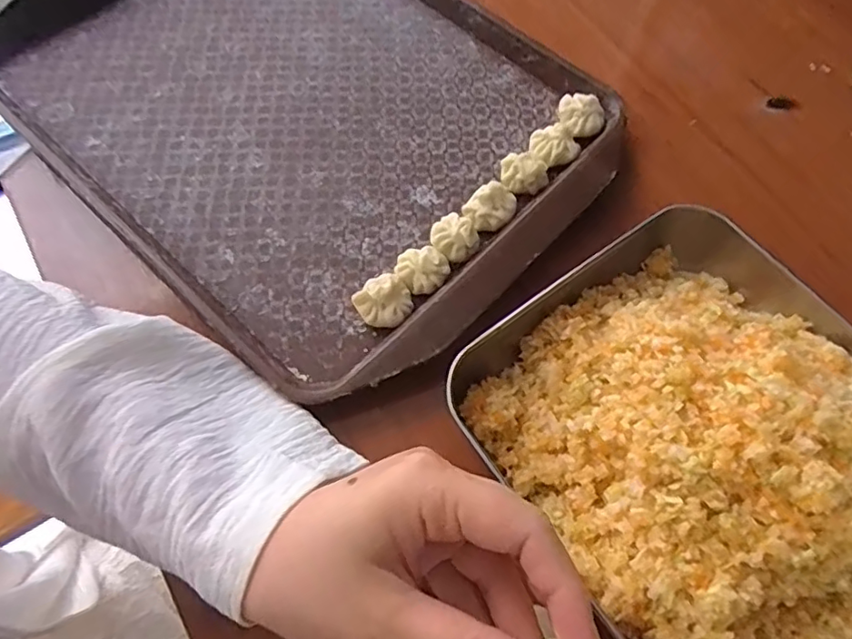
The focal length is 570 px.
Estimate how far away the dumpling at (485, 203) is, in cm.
35.7
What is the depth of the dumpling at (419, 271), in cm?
33.5
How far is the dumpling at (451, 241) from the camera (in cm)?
34.5
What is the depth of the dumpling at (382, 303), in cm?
32.4
